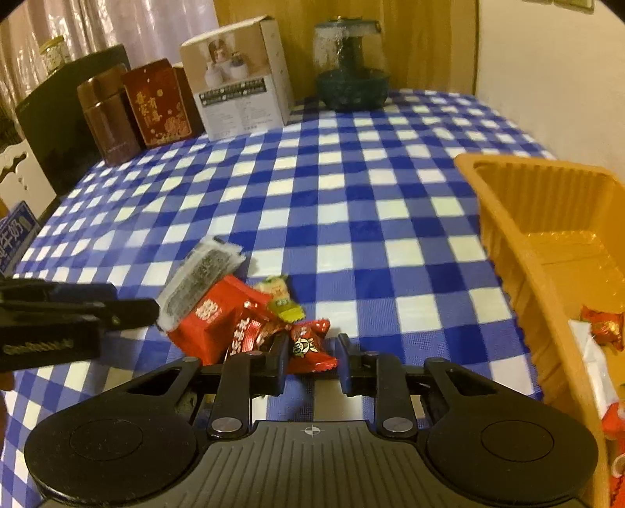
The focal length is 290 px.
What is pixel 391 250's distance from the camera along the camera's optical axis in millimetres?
223

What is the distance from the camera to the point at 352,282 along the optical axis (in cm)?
20.9

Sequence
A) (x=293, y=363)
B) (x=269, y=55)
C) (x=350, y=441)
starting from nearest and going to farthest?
(x=350, y=441) < (x=293, y=363) < (x=269, y=55)

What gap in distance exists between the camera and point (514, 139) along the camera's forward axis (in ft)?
1.100

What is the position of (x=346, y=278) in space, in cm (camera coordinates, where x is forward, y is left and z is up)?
(21.2, -2.5, -0.5)

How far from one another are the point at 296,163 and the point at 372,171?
0.307ft

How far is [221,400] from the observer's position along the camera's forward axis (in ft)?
0.214

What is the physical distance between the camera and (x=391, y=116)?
0.405 meters

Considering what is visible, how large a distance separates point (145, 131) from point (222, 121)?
17.3 cm

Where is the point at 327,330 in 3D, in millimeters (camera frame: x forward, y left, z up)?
(167, -9, -34)

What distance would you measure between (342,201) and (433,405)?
229 millimetres

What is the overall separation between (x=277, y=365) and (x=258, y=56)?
0.415 m

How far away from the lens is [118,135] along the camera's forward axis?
424 mm

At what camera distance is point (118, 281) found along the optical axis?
247mm

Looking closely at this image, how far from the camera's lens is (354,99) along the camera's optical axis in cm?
40.8

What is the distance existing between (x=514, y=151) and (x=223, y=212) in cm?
38.9

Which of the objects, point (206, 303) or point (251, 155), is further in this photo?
point (251, 155)

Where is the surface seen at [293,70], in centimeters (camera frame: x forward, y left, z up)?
(46.0, 3.4, 38.0)

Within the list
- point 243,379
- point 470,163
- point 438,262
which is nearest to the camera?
point 243,379

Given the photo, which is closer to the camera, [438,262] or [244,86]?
[438,262]

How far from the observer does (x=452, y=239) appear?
0.222m

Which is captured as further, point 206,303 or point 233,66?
point 233,66

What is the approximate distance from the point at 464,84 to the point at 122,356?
2.372ft
